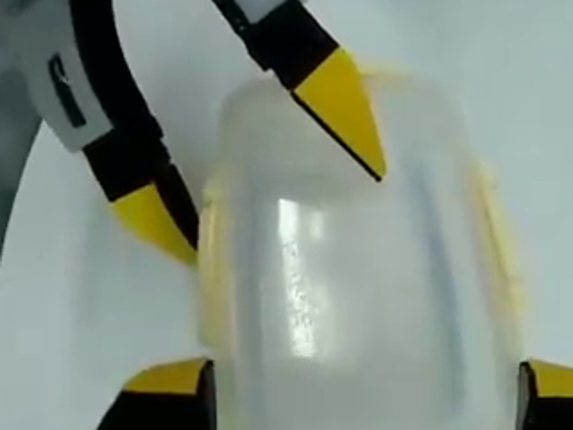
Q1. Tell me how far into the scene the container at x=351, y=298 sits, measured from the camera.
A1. 7.4 in or so.

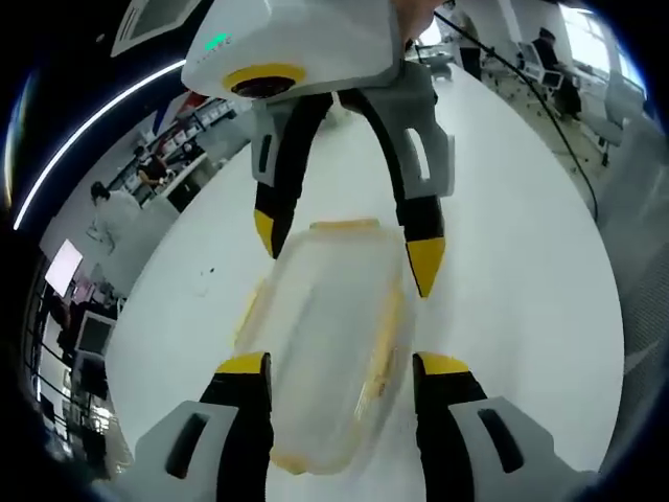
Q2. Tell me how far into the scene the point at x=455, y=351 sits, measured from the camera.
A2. 5.8 in or so.

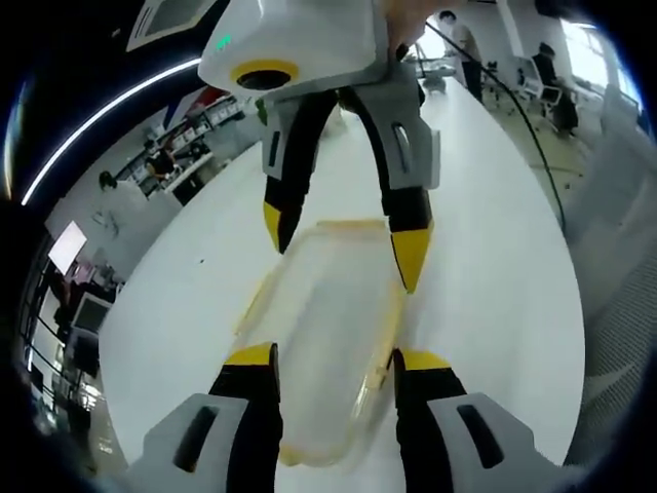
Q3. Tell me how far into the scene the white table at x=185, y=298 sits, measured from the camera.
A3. 12.9 in or so.

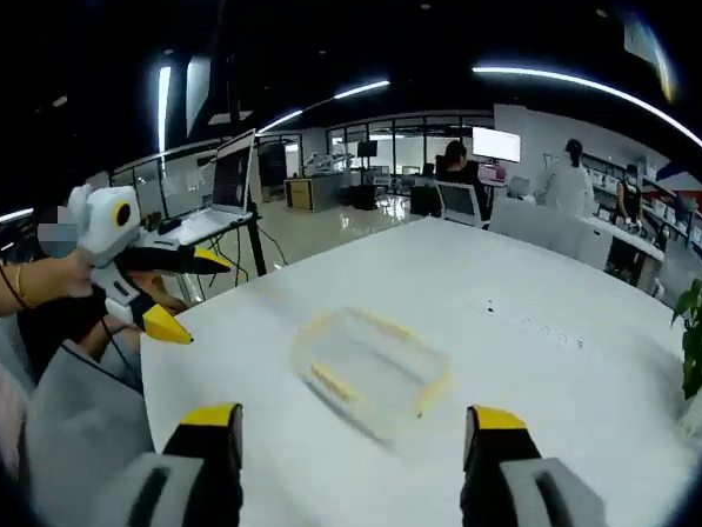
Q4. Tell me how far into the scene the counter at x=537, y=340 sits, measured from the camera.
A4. 13.1 in or so.

